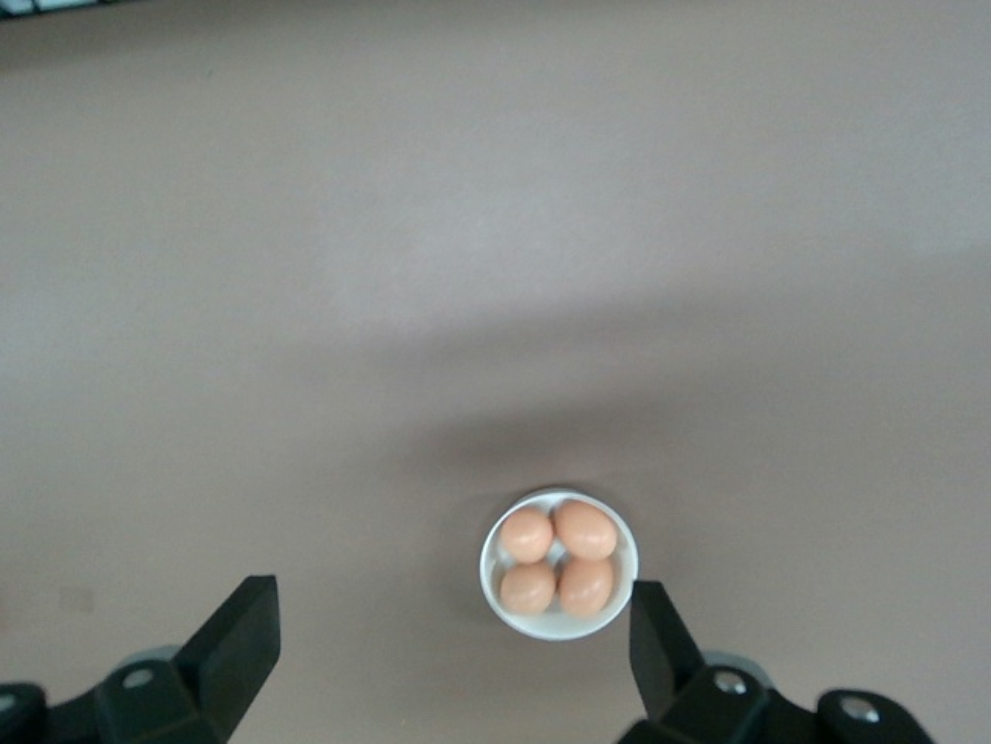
Q1. How much left-right adjustment before the fingers are lined up with the bowl at 558,622, in inches?
A1. right by 2.4

Q2. Along the gripper's pointing direction, would the bowl at 558,622 lie beyond a 6 inches advance?
A2. yes

